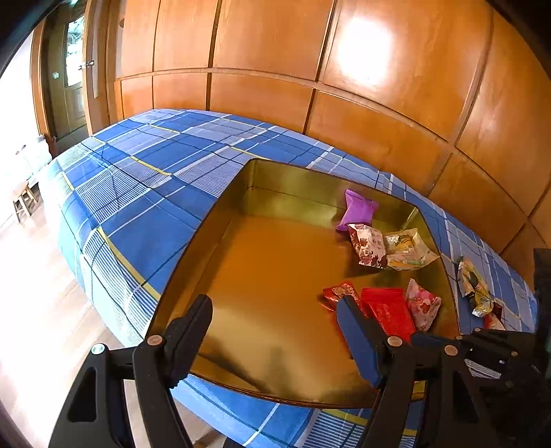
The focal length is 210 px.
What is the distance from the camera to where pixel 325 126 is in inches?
19.98

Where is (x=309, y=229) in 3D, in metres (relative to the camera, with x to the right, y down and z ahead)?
(0.047, -0.014, 0.281)

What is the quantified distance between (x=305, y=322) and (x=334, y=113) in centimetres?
51.5

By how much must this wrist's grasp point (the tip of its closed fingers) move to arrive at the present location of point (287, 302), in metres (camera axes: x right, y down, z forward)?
(0.014, 0.027, 0.077)

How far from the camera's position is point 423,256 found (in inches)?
8.45

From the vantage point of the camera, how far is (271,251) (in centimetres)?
24.8

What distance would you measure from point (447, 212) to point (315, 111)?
455 mm

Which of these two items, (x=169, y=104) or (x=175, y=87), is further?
(x=169, y=104)

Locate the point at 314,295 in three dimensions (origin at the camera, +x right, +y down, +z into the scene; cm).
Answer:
(4.3, 5.8, 21.7)

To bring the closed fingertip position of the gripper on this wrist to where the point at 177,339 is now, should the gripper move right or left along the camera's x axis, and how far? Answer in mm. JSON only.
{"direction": "left", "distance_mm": 38}

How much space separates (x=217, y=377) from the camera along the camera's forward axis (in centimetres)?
14.7

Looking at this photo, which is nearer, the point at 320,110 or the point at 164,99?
the point at 320,110

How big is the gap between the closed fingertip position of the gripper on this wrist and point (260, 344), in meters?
0.07

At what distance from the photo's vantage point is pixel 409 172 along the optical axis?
46.1 cm

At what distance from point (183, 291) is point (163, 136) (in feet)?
1.50

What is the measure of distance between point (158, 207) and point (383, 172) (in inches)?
19.24

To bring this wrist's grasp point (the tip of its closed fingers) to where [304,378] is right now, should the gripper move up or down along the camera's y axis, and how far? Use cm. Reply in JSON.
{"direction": "down", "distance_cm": 8.6}

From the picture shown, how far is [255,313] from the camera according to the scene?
7.63 inches

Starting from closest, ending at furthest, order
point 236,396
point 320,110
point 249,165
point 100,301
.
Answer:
point 236,396 < point 100,301 < point 249,165 < point 320,110

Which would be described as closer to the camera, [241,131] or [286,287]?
[286,287]

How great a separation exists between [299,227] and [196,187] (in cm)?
16.9

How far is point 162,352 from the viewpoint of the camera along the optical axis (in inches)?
2.57

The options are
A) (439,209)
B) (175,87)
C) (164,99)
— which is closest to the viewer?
(439,209)

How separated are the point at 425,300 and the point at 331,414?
0.15 m

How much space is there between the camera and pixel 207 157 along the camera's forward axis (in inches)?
14.76

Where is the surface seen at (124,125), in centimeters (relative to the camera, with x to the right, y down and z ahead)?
(-49.9, -38.2, 49.6)

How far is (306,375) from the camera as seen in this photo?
6.25 inches
